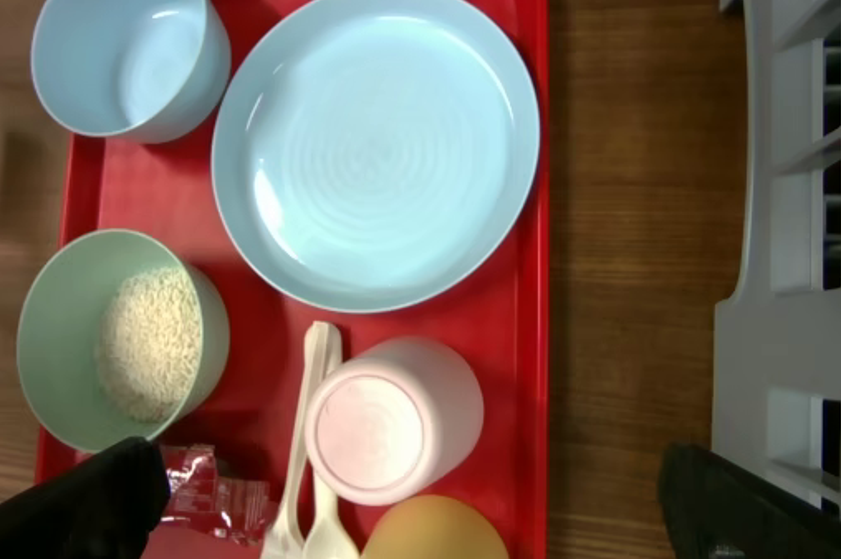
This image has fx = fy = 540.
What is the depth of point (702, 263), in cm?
26.9
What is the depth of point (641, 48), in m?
0.289
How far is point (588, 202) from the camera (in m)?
0.285
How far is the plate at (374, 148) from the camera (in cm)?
30.6
